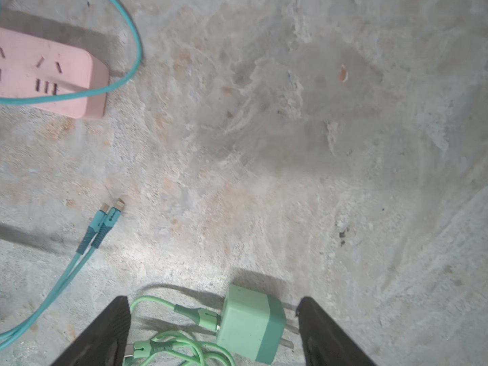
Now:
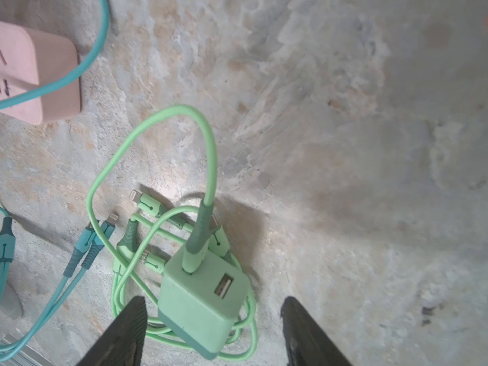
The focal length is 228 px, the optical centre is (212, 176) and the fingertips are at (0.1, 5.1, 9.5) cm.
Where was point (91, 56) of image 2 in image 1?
[127, 77]
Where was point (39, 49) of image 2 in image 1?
[94, 65]
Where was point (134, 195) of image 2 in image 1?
[141, 183]
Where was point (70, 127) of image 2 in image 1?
[88, 129]
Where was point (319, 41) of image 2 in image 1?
[270, 80]
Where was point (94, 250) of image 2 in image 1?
[104, 231]
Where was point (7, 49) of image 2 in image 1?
[67, 63]
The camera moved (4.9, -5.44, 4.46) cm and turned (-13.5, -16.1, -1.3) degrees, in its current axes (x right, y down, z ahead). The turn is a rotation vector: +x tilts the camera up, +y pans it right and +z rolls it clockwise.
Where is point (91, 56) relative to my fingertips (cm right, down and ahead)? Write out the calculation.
In image 1: (127, 77)
Lens distortion: small
Corrected for the turn = (127, 77) rotated by (13.5, 16.1, 1.3) degrees = (191, 12)
Disparity in x = 191 - 91 = 100 px
Pixels from centre = 191 - 212 = -21 px
Depth = (focal length * move right - pixels from centre * move ahead) / disparity = (228 * 4.9 - (-21) * 4.46) / 100 = (1117.2 - (-93.66)) / 100 = 1210.86 / 100 = 12.1 cm
Right of the camera ≈ -6.4 cm
Down from the camera ≈ -6.0 cm
Offset = (right, down, depth) - fingertips = (-6.4, -6.0, 12.1) - (0.1, 5.1, 9.5) = (-6.5, -11.1, 2.6) cm
Would the fingertips close on that exact spot? no
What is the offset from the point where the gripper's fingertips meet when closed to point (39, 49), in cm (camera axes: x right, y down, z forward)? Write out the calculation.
In image 1: (94, 65)
Lens distortion: small
Corrected for the turn = (94, 65) rotated by (13.5, 16.1, 1.3) degrees = (159, 3)
Disparity in x = 159 - 39 = 120 px
Pixels from centre = 159 - 212 = -53 px
Depth = (focal length * move right - pixels from centre * move ahead) / disparity = (228 * 4.9 - (-53) * 4.46) / 120 = (1117.2 - (-236.38)) / 120 = 1353.58 / 120 = 11.3 cm
Right of the camera ≈ -8.6 cm
Down from the camera ≈ -5.9 cm
Offset = (right, down, depth) - fingertips = (-8.6, -5.9, 11.3) - (0.1, 5.1, 9.5) = (-8.7, -11.0, 1.8) cm
Would the fingertips close on that exact spot? no
